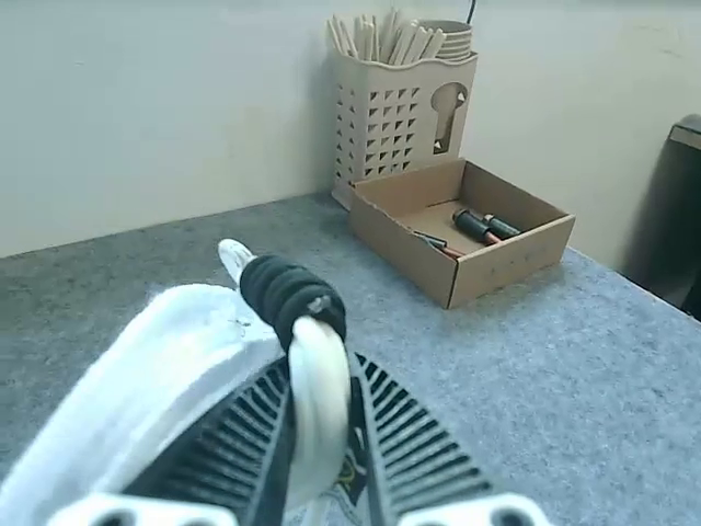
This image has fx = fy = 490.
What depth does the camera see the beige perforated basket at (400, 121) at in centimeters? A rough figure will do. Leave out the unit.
57
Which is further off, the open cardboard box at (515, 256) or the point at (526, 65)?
point at (526, 65)
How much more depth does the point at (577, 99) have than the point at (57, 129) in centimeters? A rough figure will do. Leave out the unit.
36
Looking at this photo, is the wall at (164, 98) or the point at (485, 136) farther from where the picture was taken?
point at (485, 136)
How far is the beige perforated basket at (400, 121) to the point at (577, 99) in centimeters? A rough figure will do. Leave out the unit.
39
